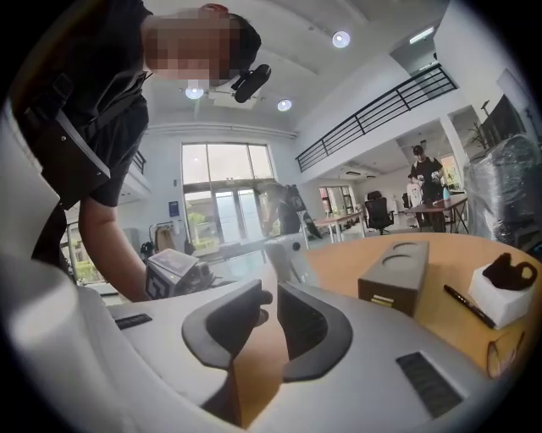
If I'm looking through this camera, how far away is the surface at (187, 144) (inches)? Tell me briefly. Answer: Looking through the camera, the surface at (187, 144) is about 165.3 inches away.
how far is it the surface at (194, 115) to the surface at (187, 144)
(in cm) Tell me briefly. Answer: Measured point to point, the surface at (194, 115) and the surface at (187, 144) are 116.2 centimetres apart.
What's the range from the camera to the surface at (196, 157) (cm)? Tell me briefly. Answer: Measured from the camera, the surface at (196, 157) is 435.4 centimetres away.
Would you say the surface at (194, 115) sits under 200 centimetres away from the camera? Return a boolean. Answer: false
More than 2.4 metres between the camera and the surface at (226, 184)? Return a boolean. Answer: true
